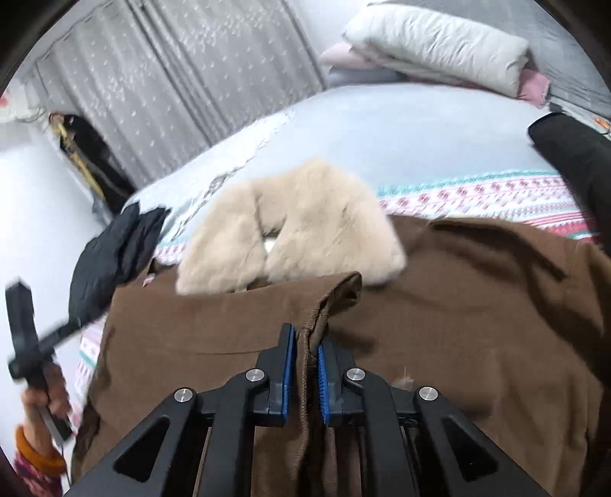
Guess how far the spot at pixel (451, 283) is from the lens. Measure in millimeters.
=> 157 millimeters, roughly.
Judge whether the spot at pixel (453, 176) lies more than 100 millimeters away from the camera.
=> yes
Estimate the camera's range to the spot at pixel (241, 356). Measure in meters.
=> Its depth is about 0.164 meters.
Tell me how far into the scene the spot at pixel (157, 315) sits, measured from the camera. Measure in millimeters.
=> Depth: 243 millimeters.
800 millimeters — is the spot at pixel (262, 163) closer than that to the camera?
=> yes
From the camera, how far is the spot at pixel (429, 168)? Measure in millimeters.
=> Looks like 277 millimeters.
